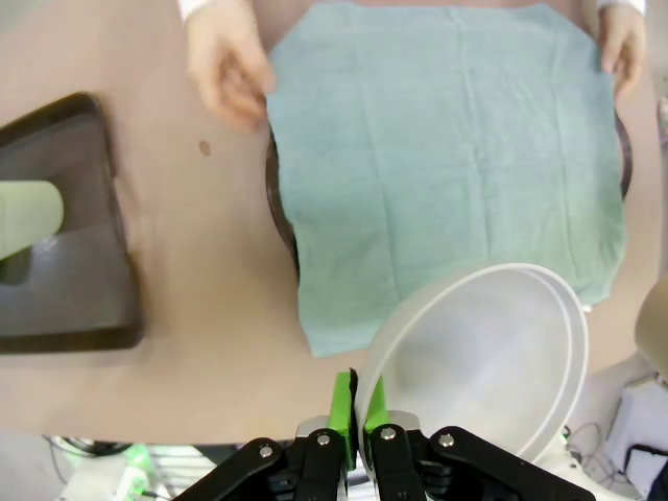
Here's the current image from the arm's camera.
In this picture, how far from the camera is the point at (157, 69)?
32.3cm
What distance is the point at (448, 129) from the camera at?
33.4cm
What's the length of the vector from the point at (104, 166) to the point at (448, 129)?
34.2cm
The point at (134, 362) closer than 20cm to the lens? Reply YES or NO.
NO
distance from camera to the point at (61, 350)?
35.4cm
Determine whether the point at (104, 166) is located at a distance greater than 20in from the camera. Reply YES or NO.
NO
